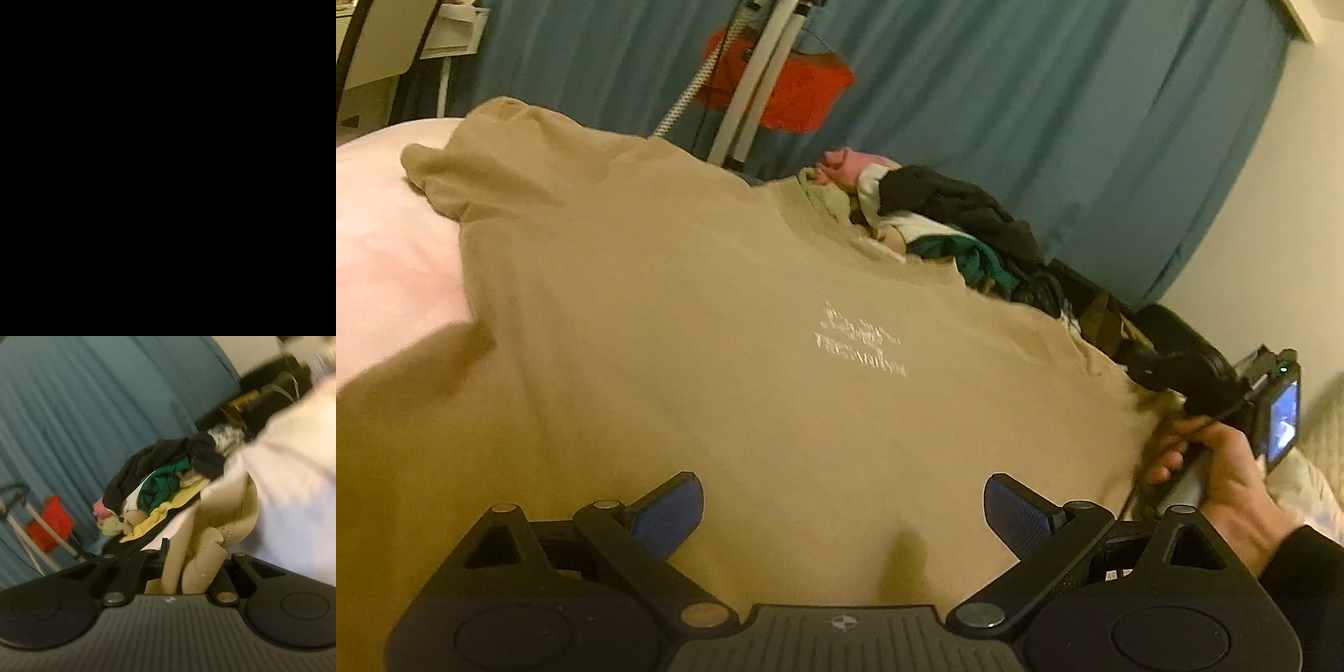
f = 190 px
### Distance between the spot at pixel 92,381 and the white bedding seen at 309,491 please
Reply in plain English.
Best guess: 135 cm.

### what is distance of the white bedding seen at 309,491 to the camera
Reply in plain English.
Approximately 14 cm.

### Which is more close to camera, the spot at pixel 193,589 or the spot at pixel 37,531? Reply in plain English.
The spot at pixel 193,589 is the nearer one.

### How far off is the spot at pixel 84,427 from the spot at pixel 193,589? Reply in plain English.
About 129 cm.

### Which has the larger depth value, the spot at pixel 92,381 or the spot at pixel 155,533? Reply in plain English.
The spot at pixel 92,381 is further away.

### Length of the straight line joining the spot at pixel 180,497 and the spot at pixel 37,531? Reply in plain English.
It comes to 77 cm.

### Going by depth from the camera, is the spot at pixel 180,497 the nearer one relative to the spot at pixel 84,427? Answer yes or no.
yes

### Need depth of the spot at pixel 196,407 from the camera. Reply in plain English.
124 cm or so.

